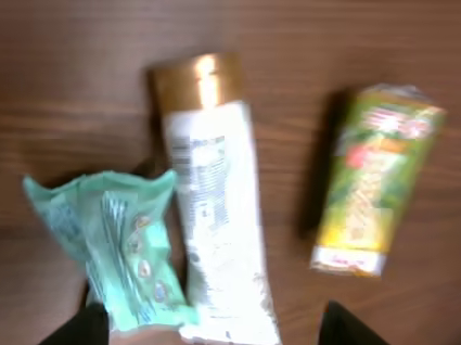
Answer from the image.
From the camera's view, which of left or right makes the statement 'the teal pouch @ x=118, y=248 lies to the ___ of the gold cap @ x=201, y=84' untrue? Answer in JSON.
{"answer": "right"}
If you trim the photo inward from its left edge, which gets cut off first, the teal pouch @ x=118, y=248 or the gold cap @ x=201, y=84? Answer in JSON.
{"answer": "the teal pouch"}
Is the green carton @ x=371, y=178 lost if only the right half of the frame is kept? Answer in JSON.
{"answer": "no"}
